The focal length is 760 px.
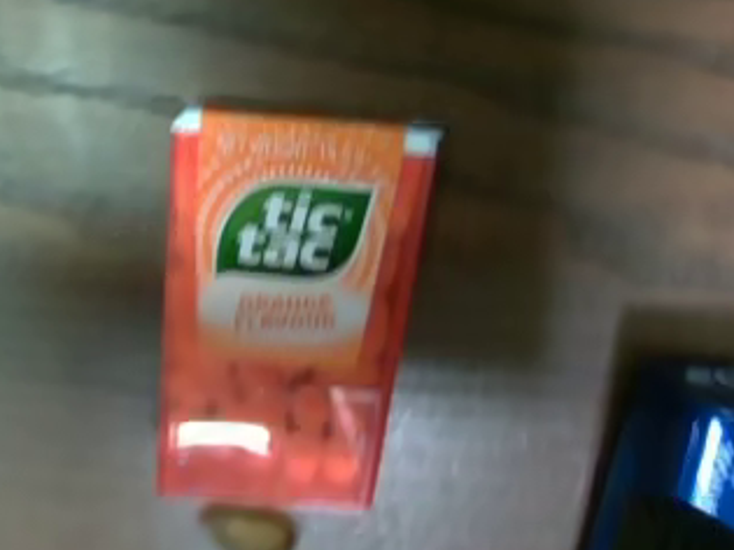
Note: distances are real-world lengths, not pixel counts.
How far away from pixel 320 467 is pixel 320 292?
3.2 centimetres

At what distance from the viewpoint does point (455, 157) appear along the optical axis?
0.128 metres

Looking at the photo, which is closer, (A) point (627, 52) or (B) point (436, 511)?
(A) point (627, 52)

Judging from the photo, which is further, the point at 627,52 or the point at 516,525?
the point at 516,525

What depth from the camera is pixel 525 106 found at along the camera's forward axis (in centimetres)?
12.7

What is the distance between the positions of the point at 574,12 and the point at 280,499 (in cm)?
9.4

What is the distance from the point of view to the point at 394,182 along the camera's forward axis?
113mm

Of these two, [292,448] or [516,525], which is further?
[516,525]

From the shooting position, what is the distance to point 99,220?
12.0 cm

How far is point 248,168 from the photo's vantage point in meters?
0.109

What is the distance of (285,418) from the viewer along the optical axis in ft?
0.409

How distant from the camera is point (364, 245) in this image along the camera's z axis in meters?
0.115

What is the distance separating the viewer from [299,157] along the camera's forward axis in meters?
0.109

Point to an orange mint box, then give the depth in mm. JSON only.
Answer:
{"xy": [294, 301], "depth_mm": 116}

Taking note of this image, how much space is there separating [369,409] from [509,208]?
0.041 meters

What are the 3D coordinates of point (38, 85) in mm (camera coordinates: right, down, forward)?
(-52, -30, 112)

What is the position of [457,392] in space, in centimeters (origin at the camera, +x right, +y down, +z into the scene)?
(1.6, 2.1, 14.0)
